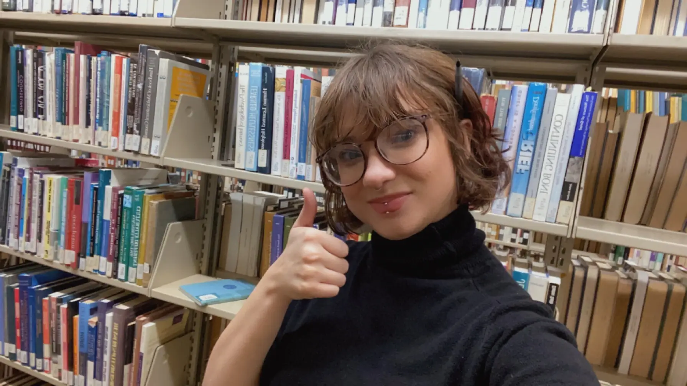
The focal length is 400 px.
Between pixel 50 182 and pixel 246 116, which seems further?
pixel 50 182

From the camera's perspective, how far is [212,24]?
120 centimetres

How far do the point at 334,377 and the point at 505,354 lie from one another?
0.28 metres

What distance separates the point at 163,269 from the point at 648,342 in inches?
57.1

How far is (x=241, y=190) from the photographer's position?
207cm

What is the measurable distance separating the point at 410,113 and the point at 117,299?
1384mm

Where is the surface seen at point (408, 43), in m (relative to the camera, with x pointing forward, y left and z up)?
(0.95, -0.15, 0.36)

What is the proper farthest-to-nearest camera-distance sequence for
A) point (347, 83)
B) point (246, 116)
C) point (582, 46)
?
point (246, 116)
point (582, 46)
point (347, 83)

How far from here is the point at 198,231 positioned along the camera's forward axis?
1.44 meters

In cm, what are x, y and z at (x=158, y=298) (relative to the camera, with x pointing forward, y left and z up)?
(133, 62, -35)

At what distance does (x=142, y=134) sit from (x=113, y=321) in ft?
2.23

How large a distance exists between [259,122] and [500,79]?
0.83 metres

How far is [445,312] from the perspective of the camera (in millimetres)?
625

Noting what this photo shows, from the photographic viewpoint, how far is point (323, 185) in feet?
3.35

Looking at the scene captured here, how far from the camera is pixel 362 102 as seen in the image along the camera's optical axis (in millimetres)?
668

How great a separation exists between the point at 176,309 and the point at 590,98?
4.84 ft

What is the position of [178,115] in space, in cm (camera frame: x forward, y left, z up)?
(127, 53, 25)

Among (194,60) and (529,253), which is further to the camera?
(529,253)

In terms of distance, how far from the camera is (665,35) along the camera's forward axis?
0.94 m

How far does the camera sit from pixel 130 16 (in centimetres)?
132

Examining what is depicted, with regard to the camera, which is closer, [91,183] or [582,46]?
[582,46]

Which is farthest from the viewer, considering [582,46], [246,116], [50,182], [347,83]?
[50,182]

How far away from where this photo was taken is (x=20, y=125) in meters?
1.56
